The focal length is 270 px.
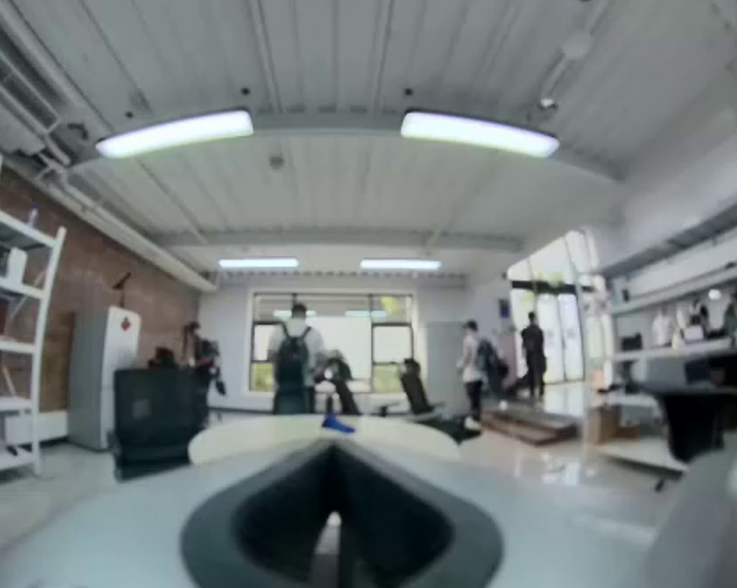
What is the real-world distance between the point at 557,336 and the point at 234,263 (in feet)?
23.228

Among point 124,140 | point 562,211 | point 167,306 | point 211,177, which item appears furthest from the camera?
point 167,306

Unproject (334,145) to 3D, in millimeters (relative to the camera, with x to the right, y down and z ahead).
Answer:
(-272, -1333, 2210)

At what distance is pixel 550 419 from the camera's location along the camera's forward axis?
321.7 cm

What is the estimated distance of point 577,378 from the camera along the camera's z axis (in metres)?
5.656

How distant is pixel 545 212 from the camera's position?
128.68 inches

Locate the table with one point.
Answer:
(292, 433)

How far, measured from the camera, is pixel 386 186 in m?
2.831

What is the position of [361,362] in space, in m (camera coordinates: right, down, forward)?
(-0.126, 1.391, 5.265)

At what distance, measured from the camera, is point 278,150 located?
2.200 m

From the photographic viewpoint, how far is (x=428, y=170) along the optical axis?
2.584 metres

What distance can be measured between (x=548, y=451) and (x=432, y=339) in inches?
109.63

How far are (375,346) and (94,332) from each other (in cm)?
461.6

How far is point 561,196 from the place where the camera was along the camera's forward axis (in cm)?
288.8

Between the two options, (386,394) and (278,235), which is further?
(386,394)

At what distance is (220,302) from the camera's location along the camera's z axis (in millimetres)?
4924

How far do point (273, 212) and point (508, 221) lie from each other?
3189 mm

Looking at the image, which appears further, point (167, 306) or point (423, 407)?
point (167, 306)
